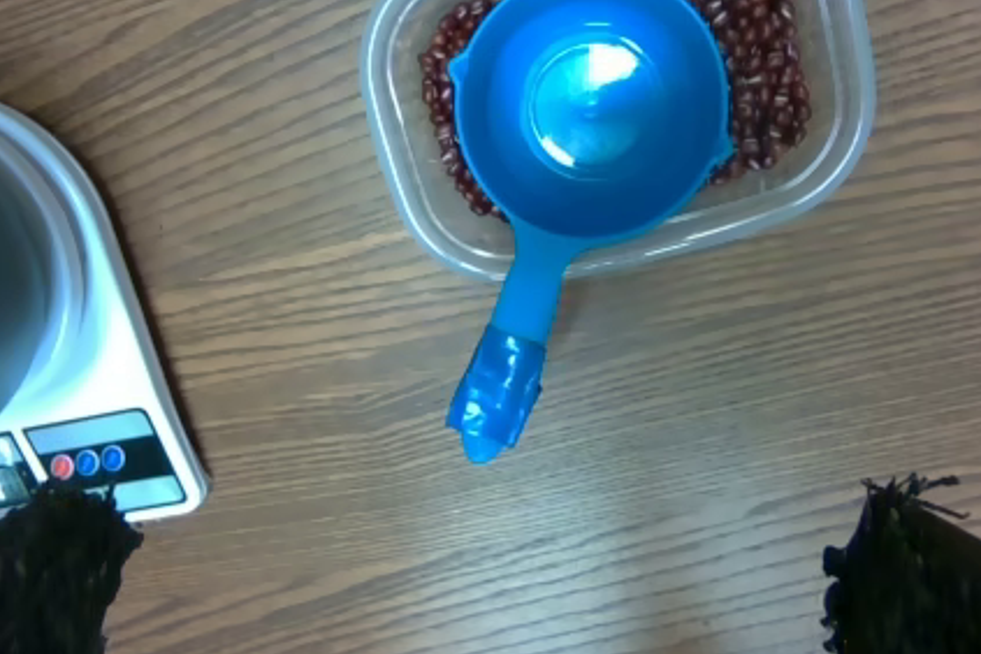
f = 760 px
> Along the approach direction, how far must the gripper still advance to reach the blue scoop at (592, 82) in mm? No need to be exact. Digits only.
191
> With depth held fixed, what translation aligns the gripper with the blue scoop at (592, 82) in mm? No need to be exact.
34 to the right, 17 up
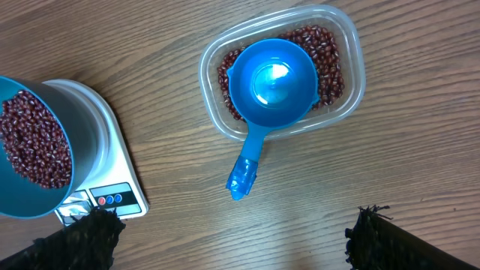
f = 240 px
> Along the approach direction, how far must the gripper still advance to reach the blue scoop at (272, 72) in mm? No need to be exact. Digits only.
193
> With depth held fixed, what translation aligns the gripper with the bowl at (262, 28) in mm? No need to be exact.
23 to the right, 66 up
